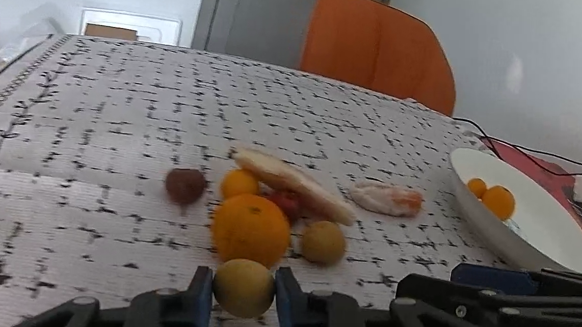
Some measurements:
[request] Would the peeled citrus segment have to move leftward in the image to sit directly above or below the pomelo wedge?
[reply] yes
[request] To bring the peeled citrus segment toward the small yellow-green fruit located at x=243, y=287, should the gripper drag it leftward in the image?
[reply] yes
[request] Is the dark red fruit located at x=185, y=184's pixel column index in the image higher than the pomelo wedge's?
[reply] no
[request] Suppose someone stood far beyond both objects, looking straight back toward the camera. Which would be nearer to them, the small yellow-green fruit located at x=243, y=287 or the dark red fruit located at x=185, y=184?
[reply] the dark red fruit
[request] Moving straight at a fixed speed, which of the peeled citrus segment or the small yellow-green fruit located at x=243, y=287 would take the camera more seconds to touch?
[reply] the peeled citrus segment
